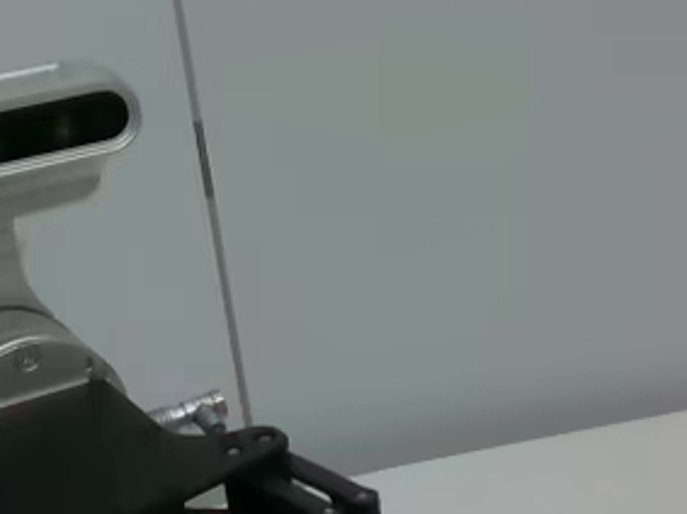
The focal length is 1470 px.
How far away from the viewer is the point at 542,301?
0.85 meters

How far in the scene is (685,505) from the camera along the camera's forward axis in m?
0.75

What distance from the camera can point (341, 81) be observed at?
0.80m

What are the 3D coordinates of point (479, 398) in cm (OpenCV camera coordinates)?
(7.7, 8.0, 85.8)

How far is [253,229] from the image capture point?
0.81 metres

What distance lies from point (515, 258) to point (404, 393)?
0.10 meters

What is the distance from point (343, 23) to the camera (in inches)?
31.34

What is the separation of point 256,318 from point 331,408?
69 mm

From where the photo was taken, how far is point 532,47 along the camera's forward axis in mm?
819

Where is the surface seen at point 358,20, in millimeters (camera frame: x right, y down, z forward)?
(8, -129, 797)

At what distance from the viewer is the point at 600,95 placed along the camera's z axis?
832 millimetres

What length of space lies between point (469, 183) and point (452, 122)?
36 mm

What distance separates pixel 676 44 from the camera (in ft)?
2.74

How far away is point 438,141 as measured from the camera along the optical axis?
2.692ft

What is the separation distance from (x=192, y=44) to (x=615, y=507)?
1.056 ft

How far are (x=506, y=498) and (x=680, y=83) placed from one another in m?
0.25

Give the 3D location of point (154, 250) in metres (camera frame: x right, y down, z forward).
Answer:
(-0.104, -0.003, 0.803)

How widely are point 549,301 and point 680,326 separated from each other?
0.08 m
